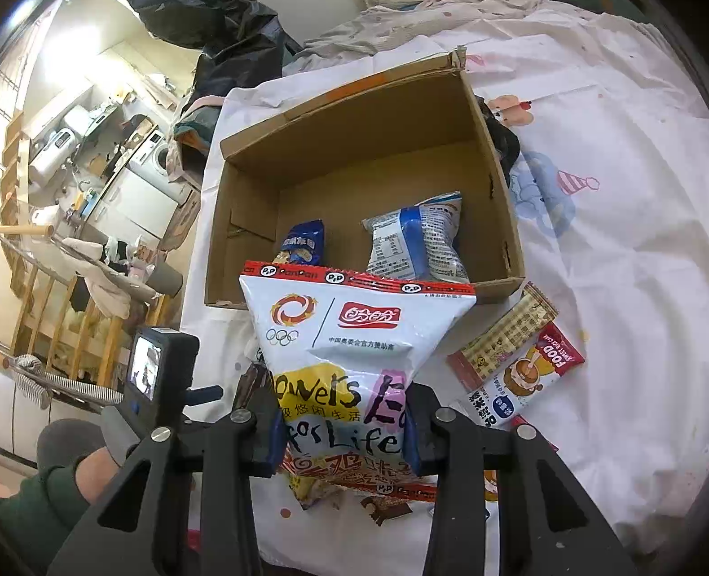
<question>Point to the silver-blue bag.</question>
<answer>[415, 240]</answer>
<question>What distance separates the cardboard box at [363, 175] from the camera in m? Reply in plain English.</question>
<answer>Somewhere near 0.310 meters.</answer>
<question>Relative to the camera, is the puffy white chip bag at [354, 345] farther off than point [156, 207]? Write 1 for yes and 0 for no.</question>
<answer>0</answer>
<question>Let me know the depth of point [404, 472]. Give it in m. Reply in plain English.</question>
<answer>Estimated at 0.090 meters.</answer>
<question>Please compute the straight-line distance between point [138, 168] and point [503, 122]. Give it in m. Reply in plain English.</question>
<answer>That's roughly 2.934 meters.</answer>
